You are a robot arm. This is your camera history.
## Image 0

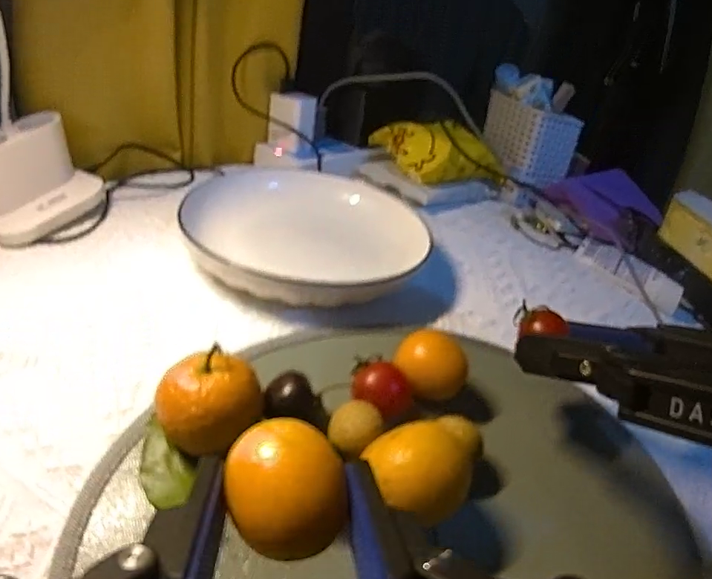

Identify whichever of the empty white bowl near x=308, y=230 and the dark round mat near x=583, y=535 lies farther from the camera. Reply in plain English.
The more distant is the empty white bowl.
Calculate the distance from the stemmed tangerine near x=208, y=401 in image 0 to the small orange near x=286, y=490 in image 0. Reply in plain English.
Somewhere around 2.9 in.
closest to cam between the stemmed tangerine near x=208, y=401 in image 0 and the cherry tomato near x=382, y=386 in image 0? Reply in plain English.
The stemmed tangerine is the nearer one.
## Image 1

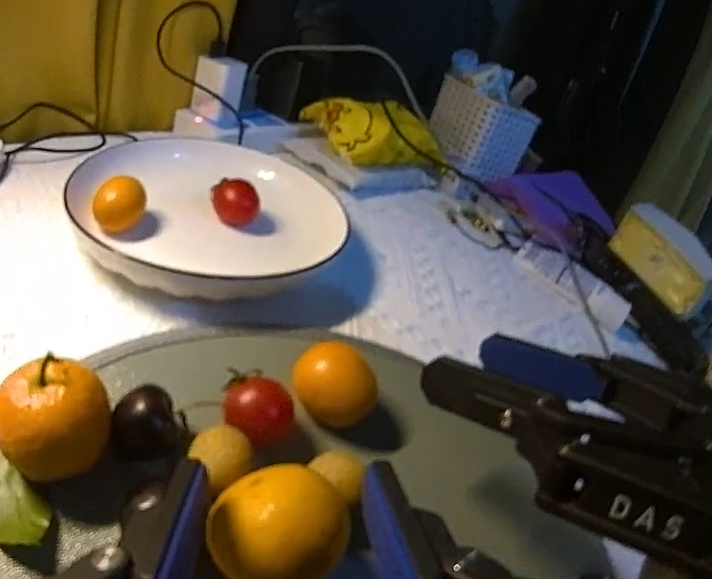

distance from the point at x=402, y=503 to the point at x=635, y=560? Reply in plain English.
Around 8.4 in, point to point.
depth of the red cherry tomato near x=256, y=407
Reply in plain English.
Estimated at 6.2 in.
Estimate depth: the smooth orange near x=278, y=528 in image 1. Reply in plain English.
4.3 in, roughly.
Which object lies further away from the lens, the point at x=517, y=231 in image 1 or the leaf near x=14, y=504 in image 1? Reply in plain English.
The point at x=517, y=231 in image 1 is deeper.
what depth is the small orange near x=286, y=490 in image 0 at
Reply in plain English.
3.7 in.
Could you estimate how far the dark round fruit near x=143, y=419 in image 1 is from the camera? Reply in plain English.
Approximately 5.4 in.
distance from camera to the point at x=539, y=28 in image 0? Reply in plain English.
Maybe 29.1 in.
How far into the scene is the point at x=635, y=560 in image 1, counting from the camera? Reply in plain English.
Around 7.7 in.
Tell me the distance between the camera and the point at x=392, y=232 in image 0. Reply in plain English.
Roughly 13.9 in from the viewpoint.
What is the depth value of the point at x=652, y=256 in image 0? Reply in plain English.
17.3 in from the camera.
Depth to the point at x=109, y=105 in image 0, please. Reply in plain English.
I'd say 13.8 in.
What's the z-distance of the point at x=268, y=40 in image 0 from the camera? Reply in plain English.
That's 15.3 in.
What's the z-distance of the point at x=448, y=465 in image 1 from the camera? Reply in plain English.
I'd say 7.8 in.
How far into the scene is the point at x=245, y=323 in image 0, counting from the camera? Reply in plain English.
Depth: 10.0 in.
